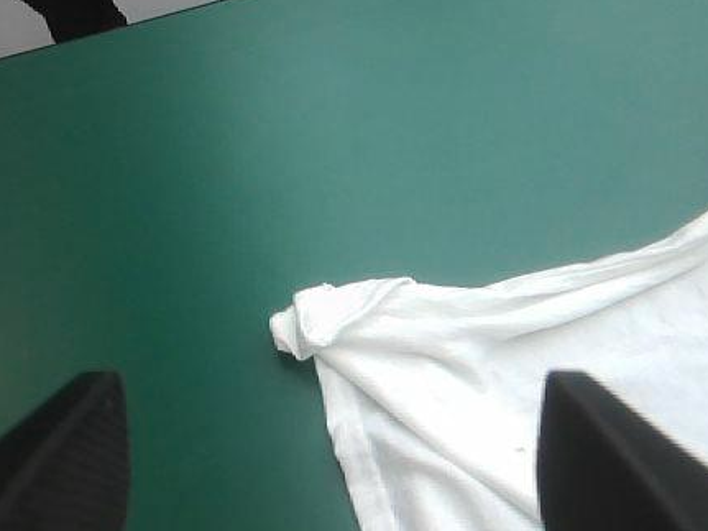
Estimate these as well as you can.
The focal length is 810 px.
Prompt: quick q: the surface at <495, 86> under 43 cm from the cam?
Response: Nope

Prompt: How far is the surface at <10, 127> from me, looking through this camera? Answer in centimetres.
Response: 58.5 cm

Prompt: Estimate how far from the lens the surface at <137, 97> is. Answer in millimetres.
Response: 588 mm

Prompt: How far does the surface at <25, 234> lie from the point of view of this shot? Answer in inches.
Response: 21.3 in

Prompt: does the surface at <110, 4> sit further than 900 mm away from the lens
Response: Yep

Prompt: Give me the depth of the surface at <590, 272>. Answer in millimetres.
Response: 490 mm

